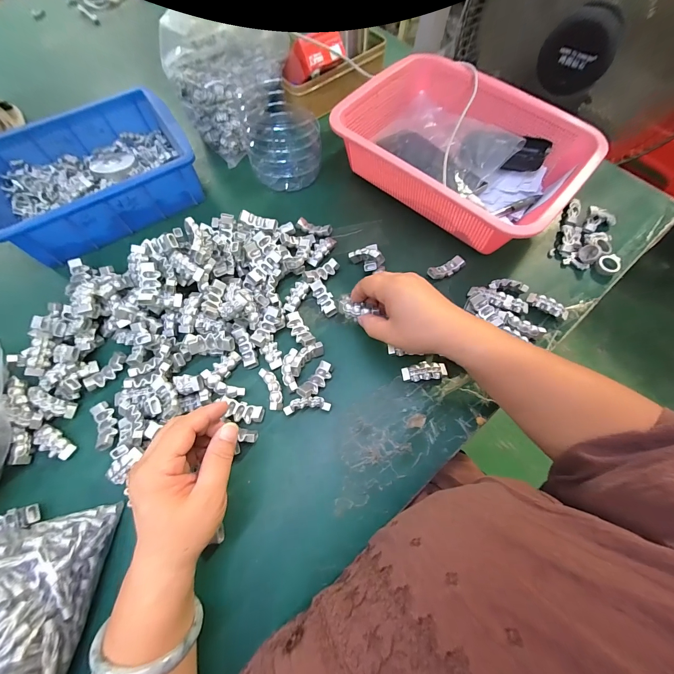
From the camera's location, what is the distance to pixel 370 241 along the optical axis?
425mm

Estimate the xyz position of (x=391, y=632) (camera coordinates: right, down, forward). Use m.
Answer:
(0.029, 0.157, 0.165)

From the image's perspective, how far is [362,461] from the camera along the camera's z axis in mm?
314

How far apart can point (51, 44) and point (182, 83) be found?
45.0 centimetres

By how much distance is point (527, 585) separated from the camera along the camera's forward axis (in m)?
0.155

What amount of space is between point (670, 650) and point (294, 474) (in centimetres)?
25.5

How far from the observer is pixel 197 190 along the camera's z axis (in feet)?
1.409

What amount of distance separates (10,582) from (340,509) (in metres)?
0.252

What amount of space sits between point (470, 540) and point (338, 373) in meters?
0.196

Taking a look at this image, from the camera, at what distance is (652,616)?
12.7 cm

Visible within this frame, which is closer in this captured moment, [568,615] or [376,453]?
[568,615]

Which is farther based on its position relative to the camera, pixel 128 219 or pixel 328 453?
pixel 128 219

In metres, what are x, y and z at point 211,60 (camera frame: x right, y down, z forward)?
(-0.177, -0.390, 0.439)

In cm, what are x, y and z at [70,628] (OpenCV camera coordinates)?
(-20.5, 22.4, 23.9)

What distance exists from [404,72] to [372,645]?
61.6 centimetres

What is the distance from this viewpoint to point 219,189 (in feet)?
1.582

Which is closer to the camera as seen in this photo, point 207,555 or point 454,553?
point 454,553

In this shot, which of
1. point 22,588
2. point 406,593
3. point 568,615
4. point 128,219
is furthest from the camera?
point 128,219

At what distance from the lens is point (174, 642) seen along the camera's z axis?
0.693 ft

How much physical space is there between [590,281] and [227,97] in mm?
547

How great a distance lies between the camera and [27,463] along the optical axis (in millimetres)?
306

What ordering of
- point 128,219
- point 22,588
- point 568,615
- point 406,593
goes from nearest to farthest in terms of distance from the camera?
1. point 568,615
2. point 406,593
3. point 22,588
4. point 128,219

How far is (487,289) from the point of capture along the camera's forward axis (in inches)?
14.70
